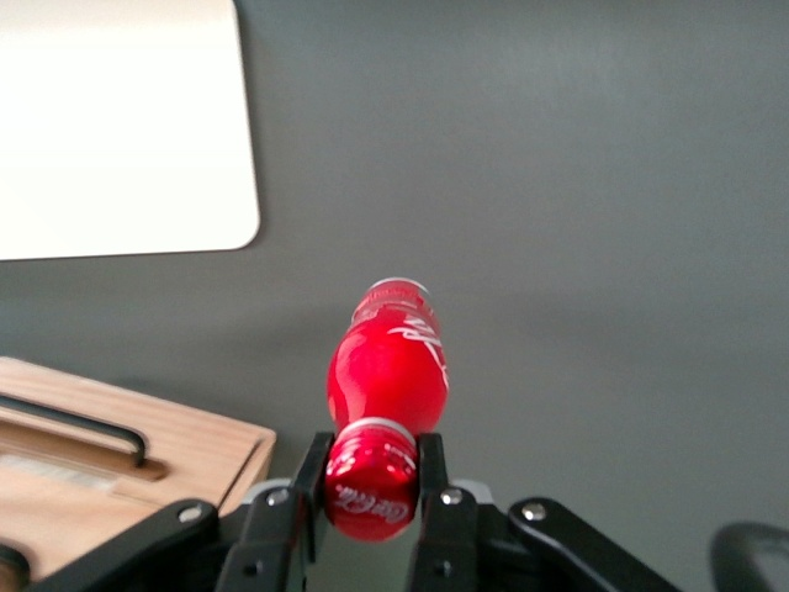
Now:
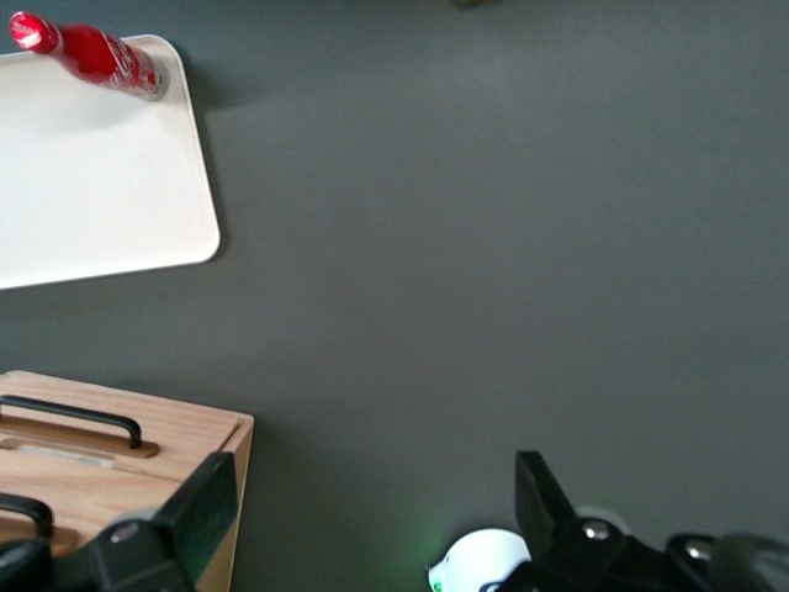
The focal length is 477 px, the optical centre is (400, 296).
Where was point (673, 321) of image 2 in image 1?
[766, 362]
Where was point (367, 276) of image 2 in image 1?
[426, 283]
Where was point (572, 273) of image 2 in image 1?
[660, 298]
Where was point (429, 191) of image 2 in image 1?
[509, 190]
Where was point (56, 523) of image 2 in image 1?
[36, 571]
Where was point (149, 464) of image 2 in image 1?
[156, 489]
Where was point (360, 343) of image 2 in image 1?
hidden
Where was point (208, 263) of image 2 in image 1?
[242, 250]
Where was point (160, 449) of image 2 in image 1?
[170, 470]
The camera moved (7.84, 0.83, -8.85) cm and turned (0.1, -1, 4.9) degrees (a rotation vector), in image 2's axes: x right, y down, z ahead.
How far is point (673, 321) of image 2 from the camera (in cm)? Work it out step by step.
Same point in image 1: (766, 362)
Lens distortion: small
With the camera's turn undone = (766, 362) rotated by (-0.1, 1, -4.9) degrees = (784, 331)
Disparity in x = 784 - 673 = 111 px
Pixels from centre = 784 - 400 = 384 px
Depth = (focal length · move right - pixels from centre · move ahead) / disparity = (477 · 7.84 - 384 · (-8.85)) / 111 = (3739.68 - (-3398.4)) / 111 = 7138.08 / 111 = 64.3 cm
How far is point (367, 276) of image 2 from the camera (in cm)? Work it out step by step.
Same point in image 1: (426, 283)
Lens distortion: small
With the camera's turn undone = (426, 283) rotated by (-0.1, 1, -4.9) degrees = (433, 281)
Disparity in x = 433 - 367 = 66 px
Pixels from centre = 433 - 400 = 33 px
Depth = (focal length · move right - pixels from centre · move ahead) / disparity = (477 · 7.84 - 33 · (-8.85)) / 66 = (3739.68 - (-292.05)) / 66 = 4031.73 / 66 = 61.1 cm
